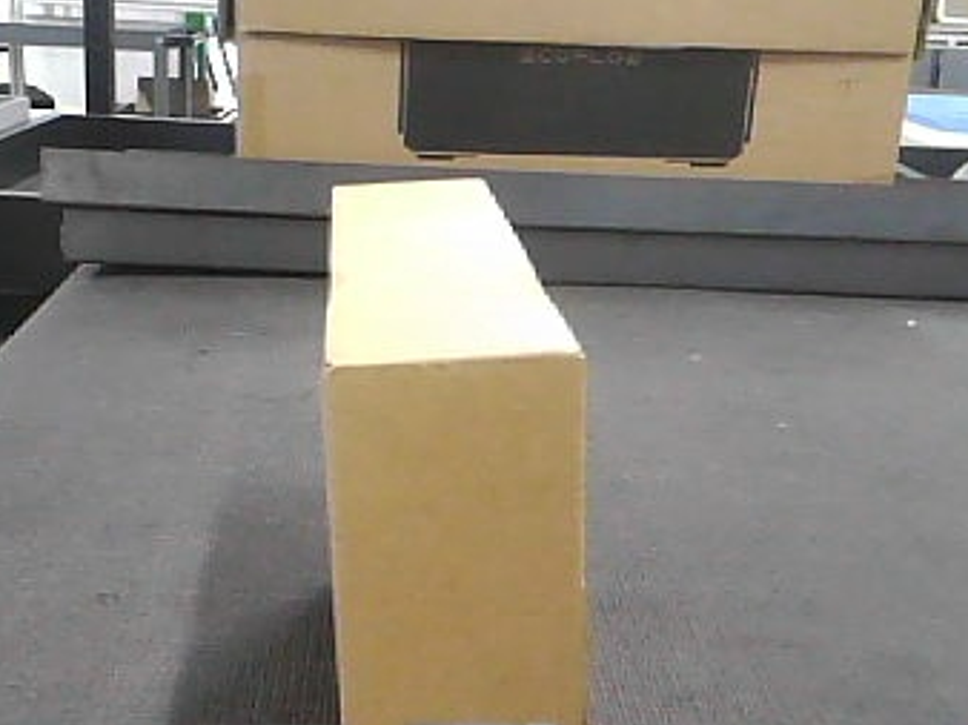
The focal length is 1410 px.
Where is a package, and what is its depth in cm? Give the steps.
Location: (453, 462)
Edge pixels: (327, 488), (585, 488)
Apparent size = 585 - 327 = 258 px
True size: about 5.5 cm
Distance from the camera = focal length * true size / apparent size = 1410 * 5.5 / 258 = 30.1 cm
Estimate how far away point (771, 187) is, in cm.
96.1
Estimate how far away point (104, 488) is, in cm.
62.3
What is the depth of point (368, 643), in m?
0.310
